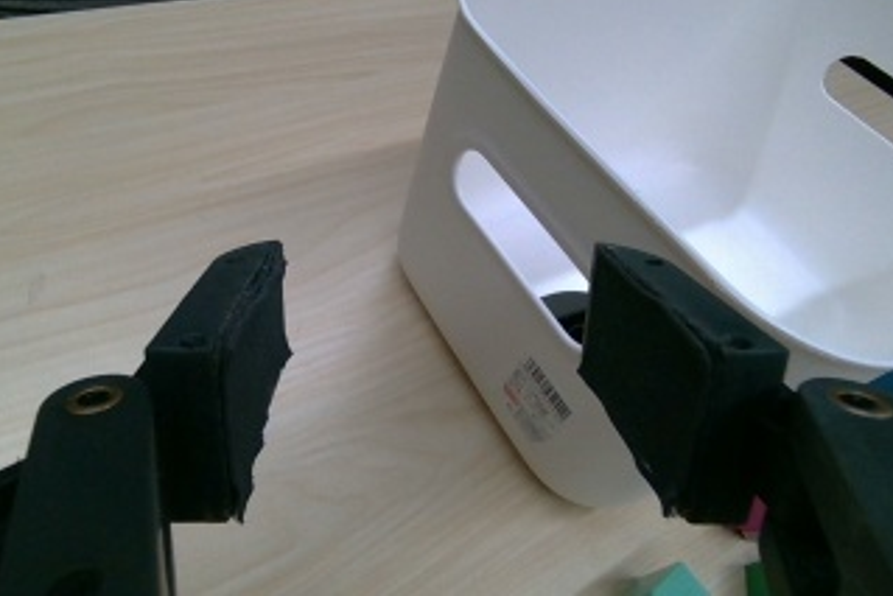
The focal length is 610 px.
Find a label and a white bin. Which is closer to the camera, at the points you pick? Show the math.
Label: pixel (541, 409), depth ≈ 22.9 cm
White bin: pixel (639, 127), depth ≈ 36.8 cm
Comparison: 22.9 < 36.8
Closer: label
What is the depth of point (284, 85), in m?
0.393
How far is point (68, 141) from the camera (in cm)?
33.1
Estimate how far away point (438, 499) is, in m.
0.249
